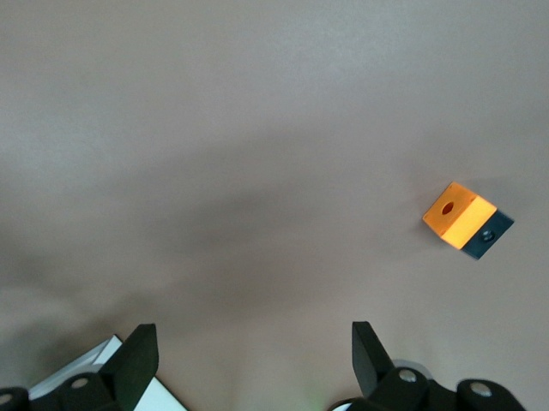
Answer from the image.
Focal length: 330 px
Find the distance between the point at [340, 364] and the camera. I need it in cm. Number only.
62.2
Which is farther out, the point at [13, 171] or the point at [349, 388]?
point at [349, 388]
What depth would a depth sensor at the camera report for the point at [284, 255]? I need it in cm. Number only.
55.1
